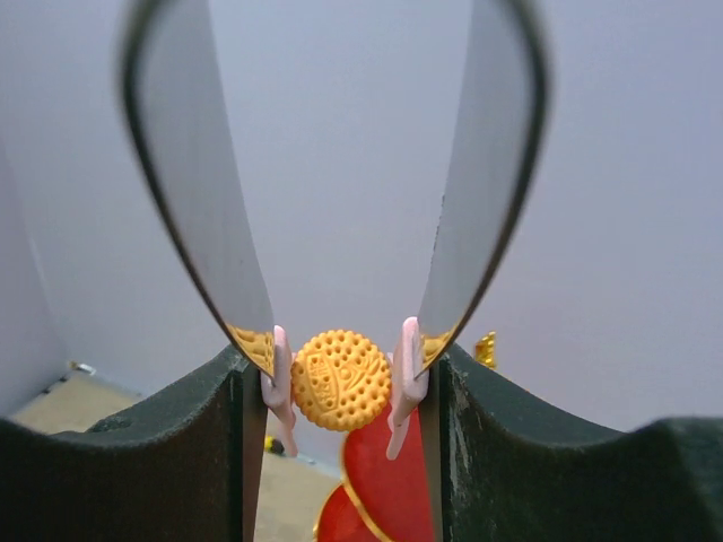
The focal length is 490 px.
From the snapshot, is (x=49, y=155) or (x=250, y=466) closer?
(x=250, y=466)

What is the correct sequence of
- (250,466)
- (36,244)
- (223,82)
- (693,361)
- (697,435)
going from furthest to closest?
(36,244), (223,82), (693,361), (250,466), (697,435)

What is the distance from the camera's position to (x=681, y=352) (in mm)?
412

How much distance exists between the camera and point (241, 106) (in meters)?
0.475

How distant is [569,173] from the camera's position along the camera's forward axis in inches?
15.41

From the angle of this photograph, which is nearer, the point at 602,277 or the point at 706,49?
the point at 706,49

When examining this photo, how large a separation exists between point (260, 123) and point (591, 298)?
0.343 meters

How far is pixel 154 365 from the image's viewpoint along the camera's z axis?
68.5cm

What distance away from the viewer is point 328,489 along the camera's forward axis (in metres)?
0.567

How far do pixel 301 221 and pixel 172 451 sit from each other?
44.4 centimetres

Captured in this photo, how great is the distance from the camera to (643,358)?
1.398ft

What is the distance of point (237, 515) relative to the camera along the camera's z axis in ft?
0.321

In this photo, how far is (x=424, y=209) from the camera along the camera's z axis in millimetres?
448

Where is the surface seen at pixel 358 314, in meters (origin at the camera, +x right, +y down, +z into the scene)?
(-0.004, 0.046, 0.520)

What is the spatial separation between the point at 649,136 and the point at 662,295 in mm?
129

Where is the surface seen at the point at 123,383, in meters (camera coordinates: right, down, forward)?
(-0.360, 0.170, 0.725)

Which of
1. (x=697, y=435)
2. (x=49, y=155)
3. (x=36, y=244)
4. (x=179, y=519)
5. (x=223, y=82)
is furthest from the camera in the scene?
(x=36, y=244)

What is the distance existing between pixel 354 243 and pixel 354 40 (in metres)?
0.183

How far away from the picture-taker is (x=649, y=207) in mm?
379

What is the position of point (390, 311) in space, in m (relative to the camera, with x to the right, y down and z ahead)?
(0.029, 0.041, 0.504)

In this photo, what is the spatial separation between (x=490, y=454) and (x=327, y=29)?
0.417 meters

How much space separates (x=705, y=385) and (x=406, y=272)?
0.272 metres

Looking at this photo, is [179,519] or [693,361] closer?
[179,519]
